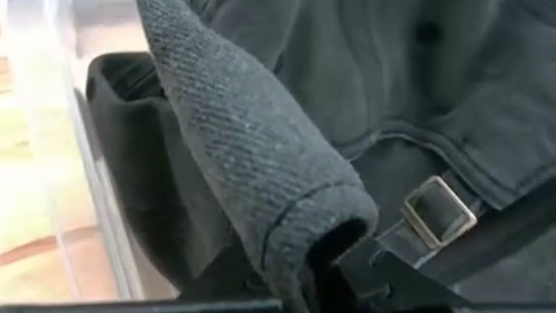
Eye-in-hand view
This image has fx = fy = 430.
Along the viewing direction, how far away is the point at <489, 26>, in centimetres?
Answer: 18.3 centimetres
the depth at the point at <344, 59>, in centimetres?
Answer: 18.0 centimetres
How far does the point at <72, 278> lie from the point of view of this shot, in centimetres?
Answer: 23.1 centimetres
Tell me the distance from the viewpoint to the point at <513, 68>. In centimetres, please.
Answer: 18.7 centimetres
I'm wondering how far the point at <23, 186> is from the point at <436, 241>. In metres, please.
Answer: 0.206 metres
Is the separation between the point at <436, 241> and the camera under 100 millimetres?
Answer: no
